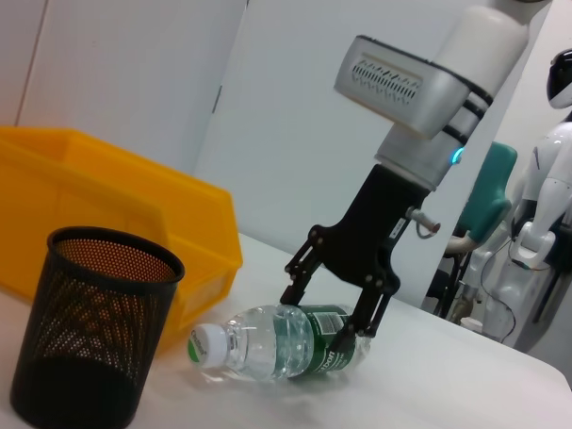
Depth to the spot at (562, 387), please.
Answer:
Approximately 71.7 cm.
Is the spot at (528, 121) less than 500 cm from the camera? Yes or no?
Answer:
Yes.
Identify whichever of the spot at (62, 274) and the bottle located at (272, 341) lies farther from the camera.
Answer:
The bottle located at (272, 341) is further away.
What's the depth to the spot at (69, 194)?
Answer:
It's roughly 43.6 cm from the lens.
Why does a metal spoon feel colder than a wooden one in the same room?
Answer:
Metal conducts heat away from your hand faster than wood does.
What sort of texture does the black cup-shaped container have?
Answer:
It has a fine mesh surface full of tiny holes.
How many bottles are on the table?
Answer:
Just one.
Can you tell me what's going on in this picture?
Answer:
A robot arm's black gripper is reaching down to a plastic bottle lying on a white table, with a black mesh cup and a yellow bin nearby.
